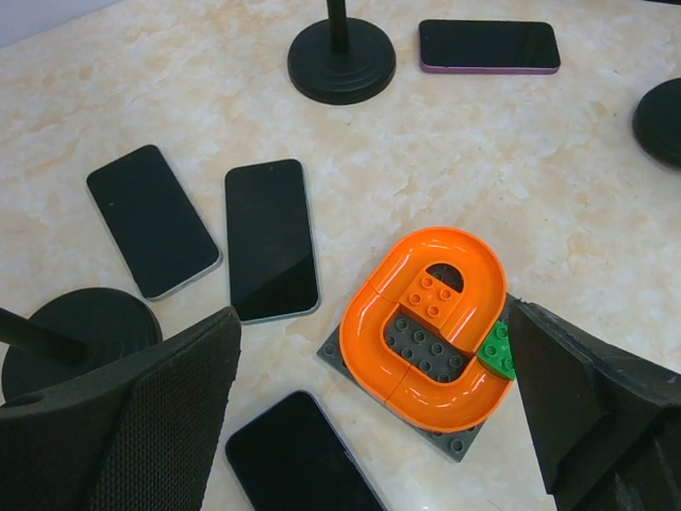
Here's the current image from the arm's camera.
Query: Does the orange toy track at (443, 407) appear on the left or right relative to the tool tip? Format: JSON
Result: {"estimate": "right"}
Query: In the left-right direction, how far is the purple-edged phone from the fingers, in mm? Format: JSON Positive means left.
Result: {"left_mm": -89}
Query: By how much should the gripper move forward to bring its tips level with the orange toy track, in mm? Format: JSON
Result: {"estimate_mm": 42}
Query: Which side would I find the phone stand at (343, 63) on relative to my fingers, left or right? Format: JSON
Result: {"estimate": "left"}
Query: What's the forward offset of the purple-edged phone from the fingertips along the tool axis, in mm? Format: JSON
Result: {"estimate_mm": 399}
